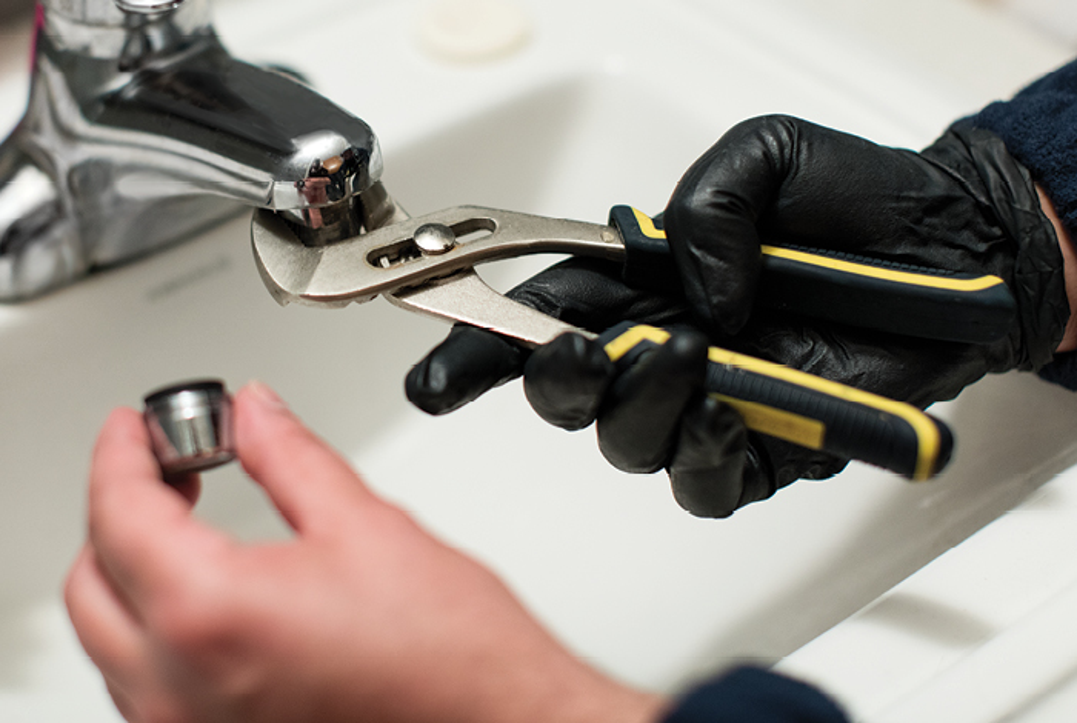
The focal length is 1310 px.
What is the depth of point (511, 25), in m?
0.505
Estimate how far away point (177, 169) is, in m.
0.393
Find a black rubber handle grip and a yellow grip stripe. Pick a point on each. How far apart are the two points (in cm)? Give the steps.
Black rubber handle grip: pixel (843, 286), depth ≈ 37.7 cm
Yellow grip stripe: pixel (854, 266), depth ≈ 37.6 cm
Offset across the image ≈ 0.6 cm
Depth offset = 37.7 − 37.6 = 0.1 cm
Distance = √(offset across the image² + depth offset²) = √(0.6² + 0.1²) = 0.6 cm
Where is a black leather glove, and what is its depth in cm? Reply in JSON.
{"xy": [720, 300], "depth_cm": 37.1}
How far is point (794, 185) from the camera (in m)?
0.398
